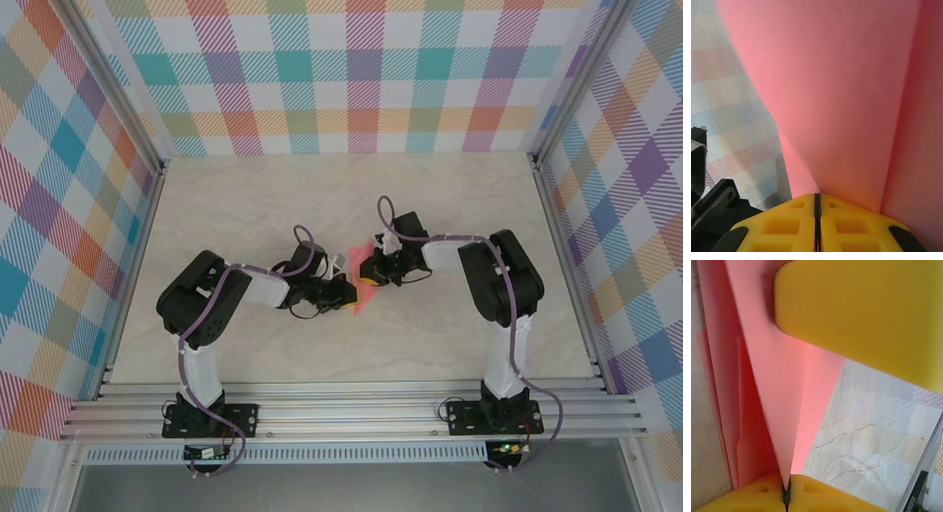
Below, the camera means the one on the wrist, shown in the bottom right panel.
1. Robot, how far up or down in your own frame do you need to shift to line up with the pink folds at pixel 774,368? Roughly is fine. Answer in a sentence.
In the wrist camera image, the vertical offset of the pink folds at pixel 774,368 from the gripper's pointing line is 0.04 meters up.
